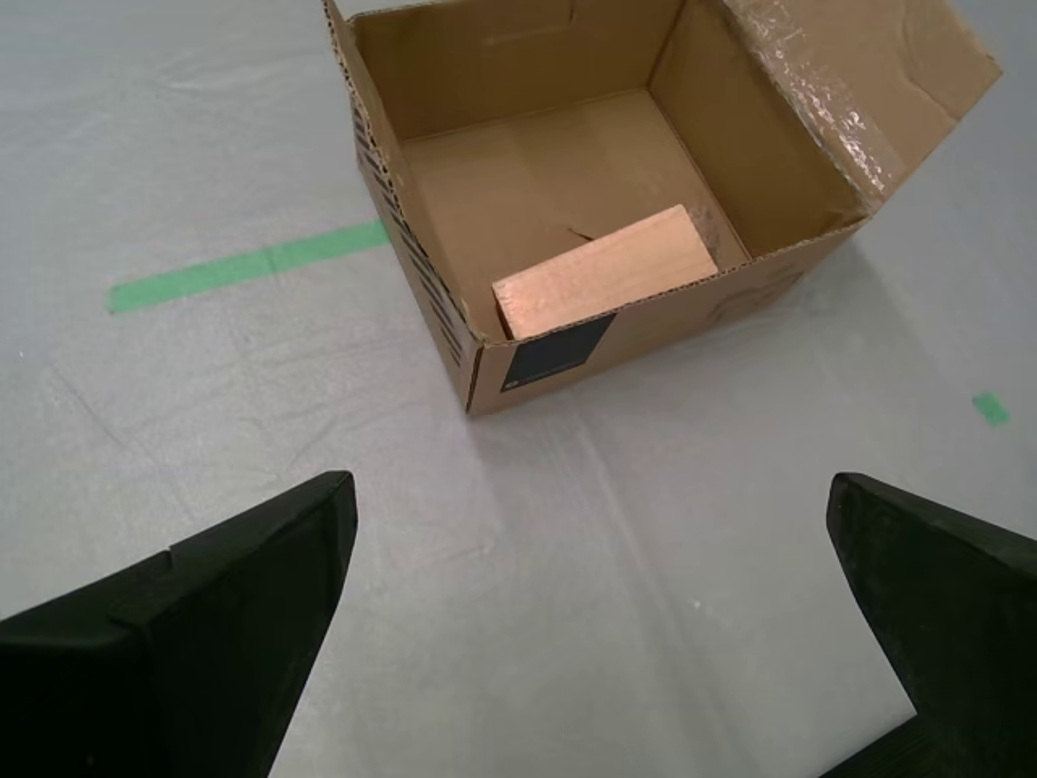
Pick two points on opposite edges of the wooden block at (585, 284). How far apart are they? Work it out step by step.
Real size ≈ 12.3 cm
Edges: (504, 319), (700, 237)
Size in the image = √((700 - 504)² + (319 - 237)²) = 212 px
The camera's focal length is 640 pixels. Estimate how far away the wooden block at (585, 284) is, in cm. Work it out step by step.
Depth = focal length × real size / size in the image = 640 × 12.3 / 212 = 37.1 cm
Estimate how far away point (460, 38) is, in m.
0.371
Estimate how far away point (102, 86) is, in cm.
41.9
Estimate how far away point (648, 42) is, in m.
0.437
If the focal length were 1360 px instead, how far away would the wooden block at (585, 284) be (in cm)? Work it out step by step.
Depth = focal length × real size / size in the image = 1360 × 12.3 / 212 = 78.9 cm
